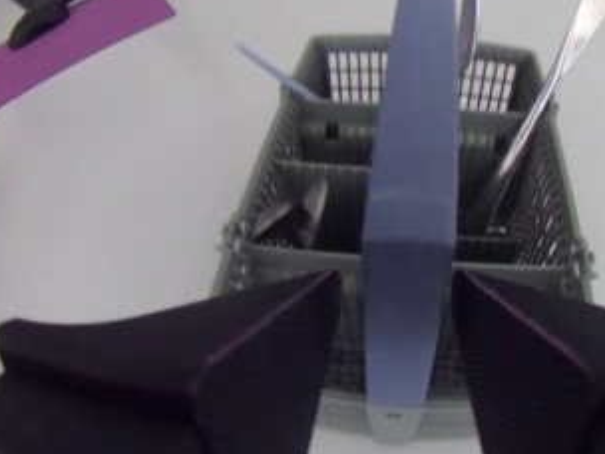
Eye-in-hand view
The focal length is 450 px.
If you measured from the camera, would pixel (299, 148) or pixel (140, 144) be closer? Pixel (299, 148).
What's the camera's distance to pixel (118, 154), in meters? 0.416 metres.
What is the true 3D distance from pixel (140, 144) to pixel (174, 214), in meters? 0.104 metres.
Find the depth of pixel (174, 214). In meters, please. 0.363 metres.
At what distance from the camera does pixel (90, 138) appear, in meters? 0.439 metres.
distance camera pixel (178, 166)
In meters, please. 0.394 metres.
